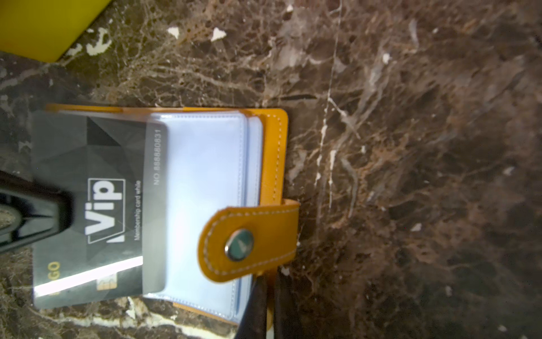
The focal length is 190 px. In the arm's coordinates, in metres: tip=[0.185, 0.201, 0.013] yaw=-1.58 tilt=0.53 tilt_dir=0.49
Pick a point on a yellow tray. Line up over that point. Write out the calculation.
Yellow tray: at (44, 23)
Where the gripper would land: (269, 279)
Error right in the picture ≈ -0.124 m
Error up in the picture ≈ 0.132 m
Picture right, in the arm's axes = (cos(yaw), sin(yaw)) = (cos(-1.58), sin(-1.58)) = (-0.009, -1.000)
Picture up, in the arm's axes = (-sin(yaw), cos(yaw)) = (1.000, -0.009)
Move = error right × picture right + error up × picture up = -0.124 × (-0.009, -1.000) + 0.132 × (1.000, -0.009) = (0.133, 0.123) m
Goal = tip + move = (0.185, 0.201) + (0.133, 0.123) = (0.318, 0.324) m
Length of the move = √(0.133² + 0.123²) = 0.181 m
Already lined up (within 0.02 m)? 0.181 ≥ 0.02, so no
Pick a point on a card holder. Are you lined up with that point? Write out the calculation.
Card holder: at (272, 164)
Where the gripper would land: (269, 279)
Error right in the picture ≈ 0.003 m
Error up in the picture ≈ 0.056 m
Picture right, in the arm's axes = (cos(yaw), sin(yaw)) = (cos(-1.58), sin(-1.58)) = (-0.009, -1.000)
Picture up, in the arm's axes = (-sin(yaw), cos(yaw)) = (1.000, -0.009)
Move = error right × picture right + error up × picture up = 0.003 × (-0.009, -1.000) + 0.056 × (1.000, -0.009) = (0.056, -0.004) m
Goal = tip + move = (0.185, 0.201) + (0.056, -0.004) = (0.241, 0.197) m
Length of the move = √(0.056² + (-0.004)²) = 0.056 m
Lined up (within 0.02 m)? 0.056 ≥ 0.02, so no
